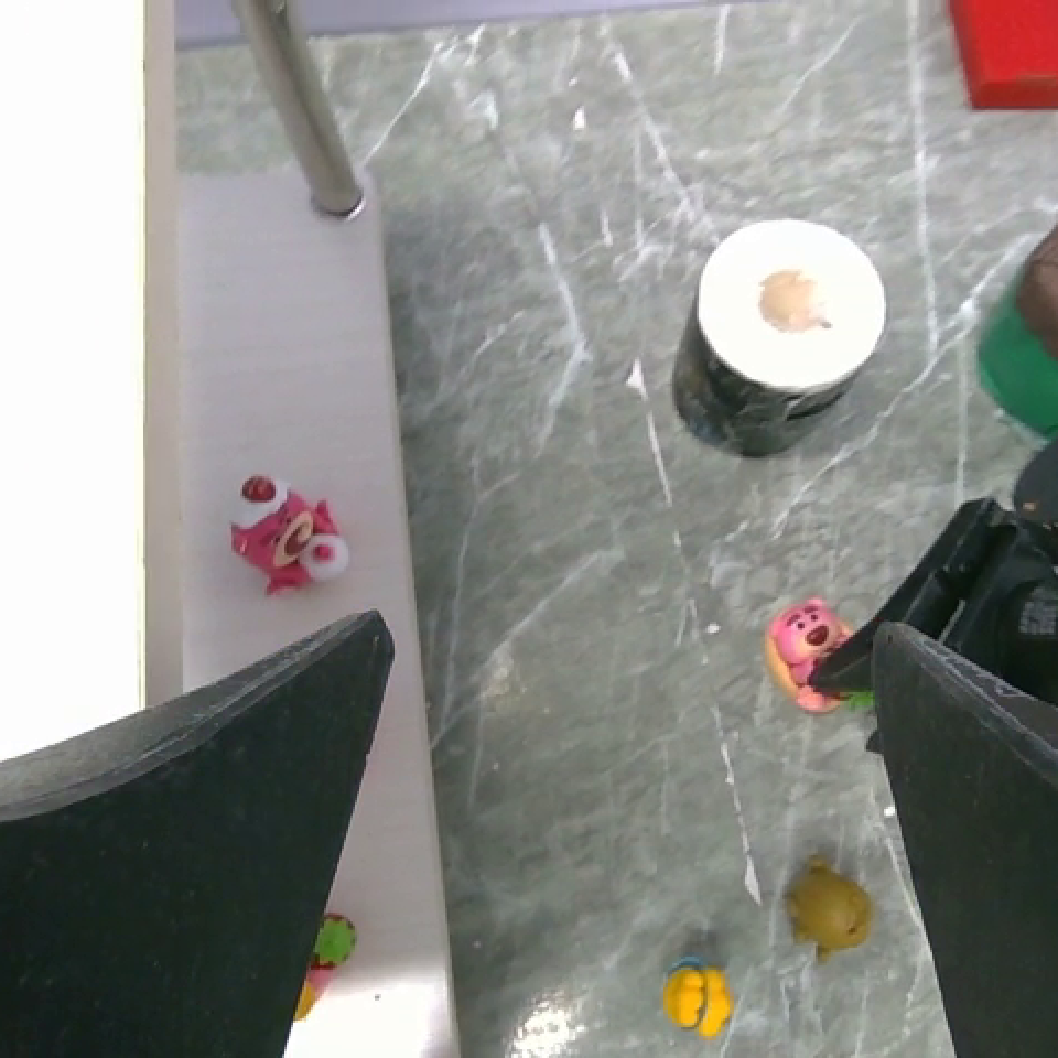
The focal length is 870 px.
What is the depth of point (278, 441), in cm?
43.9
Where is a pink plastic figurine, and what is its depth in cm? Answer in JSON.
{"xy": [289, 538], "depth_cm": 38.8}
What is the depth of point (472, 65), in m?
0.592
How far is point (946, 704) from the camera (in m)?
0.108
